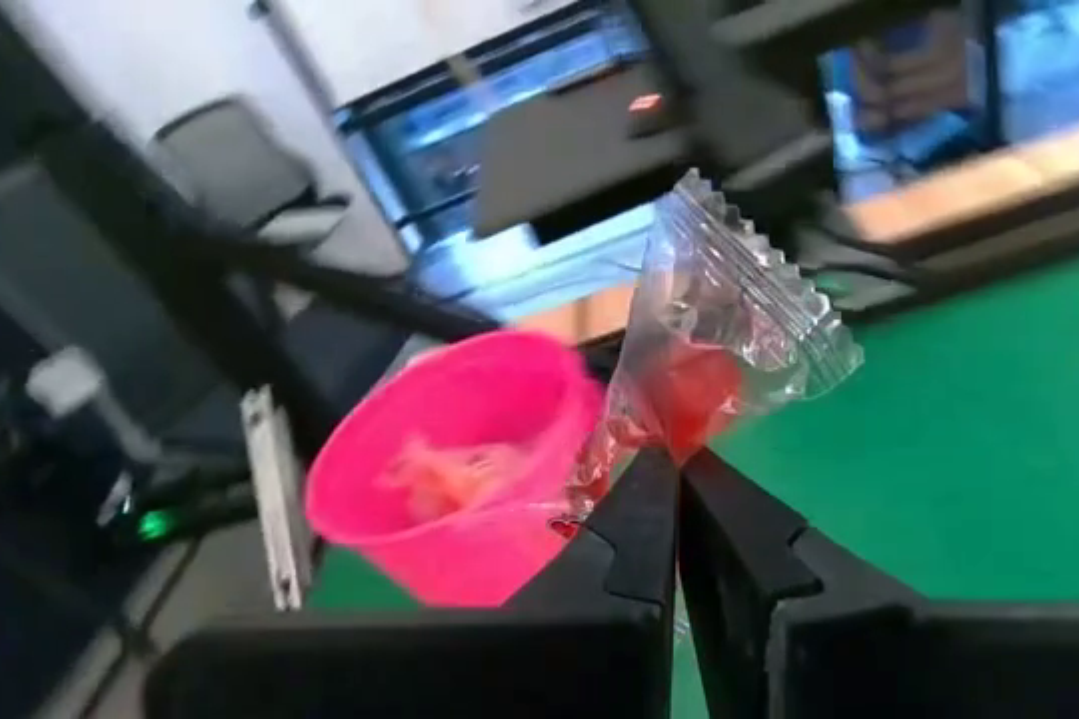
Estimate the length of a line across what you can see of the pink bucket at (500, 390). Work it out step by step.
Actual size ~ 14.8 cm
Opposite edges: (391, 576), (547, 336)
Size in the image = sqrt((547 - 391)**2 + (576 - 336)**2) = 286 px
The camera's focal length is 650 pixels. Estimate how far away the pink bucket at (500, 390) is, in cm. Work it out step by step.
Distance = focal length * actual size / size in the image = 650 * 14.8 / 286 = 33.6 cm
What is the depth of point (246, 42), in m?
2.653
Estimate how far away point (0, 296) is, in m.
1.260
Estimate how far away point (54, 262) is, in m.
1.344
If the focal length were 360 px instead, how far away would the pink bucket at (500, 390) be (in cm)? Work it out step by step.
Distance = focal length * actual size / size in the image = 360 * 14.8 / 286 = 18.6 cm
